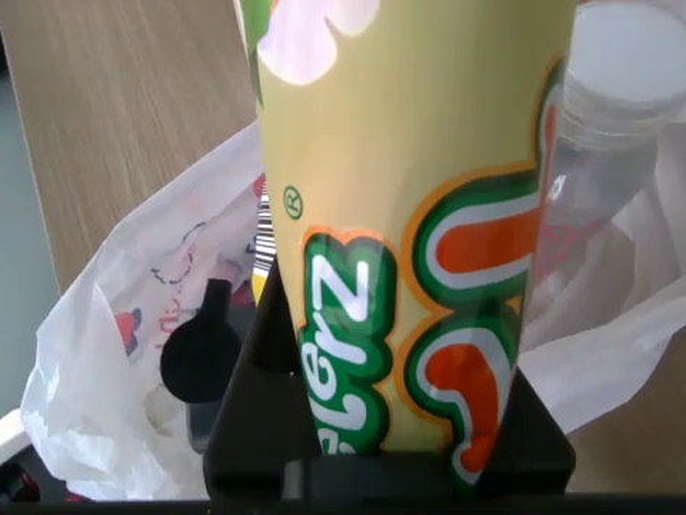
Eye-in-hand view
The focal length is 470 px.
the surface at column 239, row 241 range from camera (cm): 30.7
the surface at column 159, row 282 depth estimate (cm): 27.6
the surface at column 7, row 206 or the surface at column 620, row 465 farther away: surface at column 7, row 206
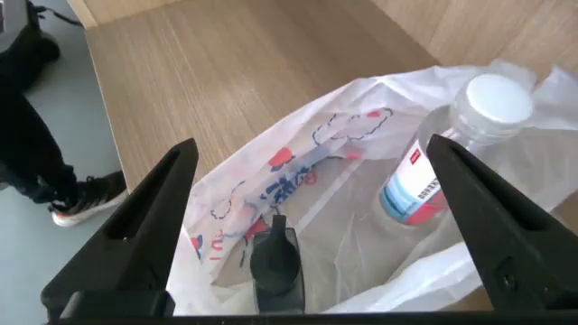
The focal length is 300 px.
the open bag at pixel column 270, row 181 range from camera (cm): 33.0
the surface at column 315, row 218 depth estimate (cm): 34.0
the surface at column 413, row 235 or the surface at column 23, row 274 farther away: surface at column 23, row 274
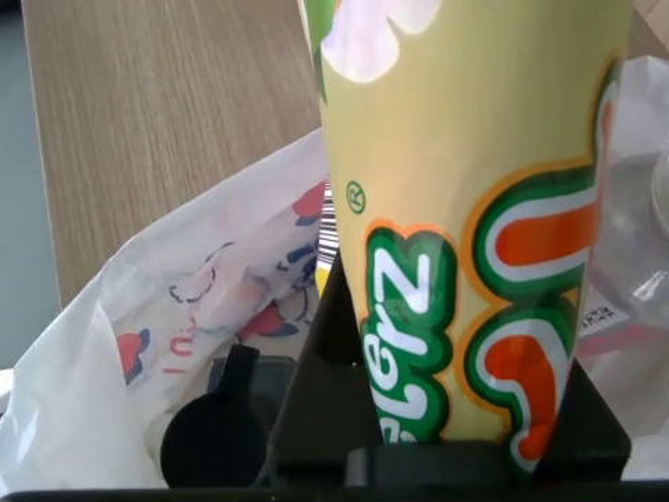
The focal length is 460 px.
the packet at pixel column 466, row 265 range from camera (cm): 5.6
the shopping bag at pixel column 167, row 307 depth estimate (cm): 25.0
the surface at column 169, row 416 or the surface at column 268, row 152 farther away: surface at column 268, row 152
